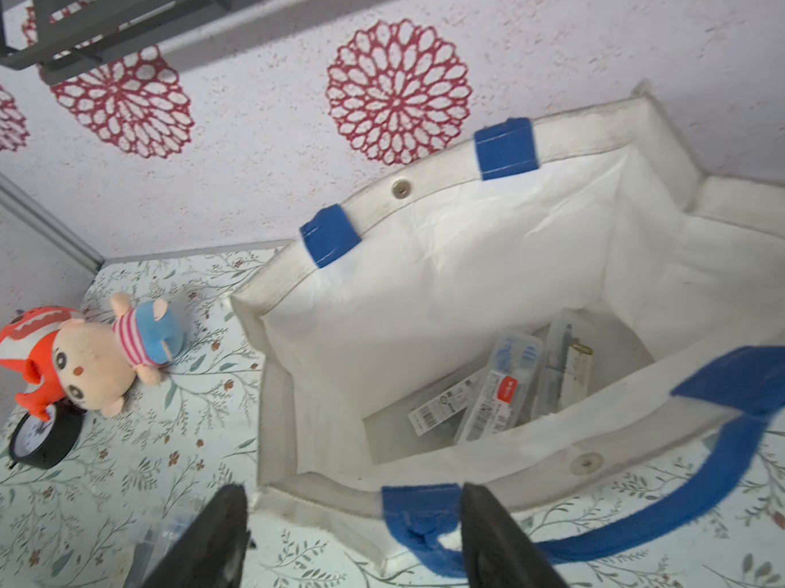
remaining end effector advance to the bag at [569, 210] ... 22.7 centimeters
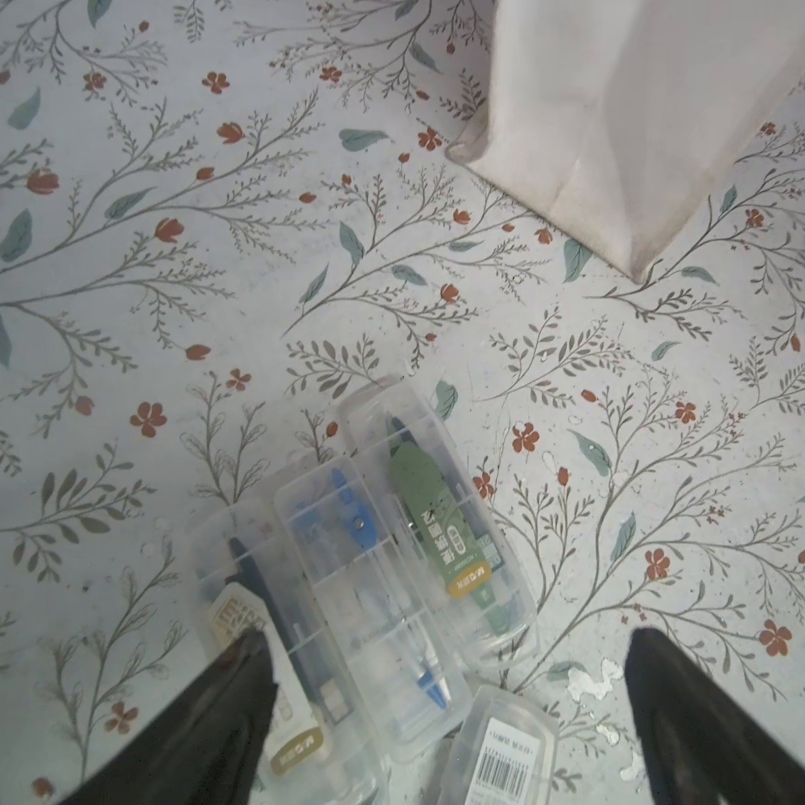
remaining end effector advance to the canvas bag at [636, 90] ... 19.3 centimeters
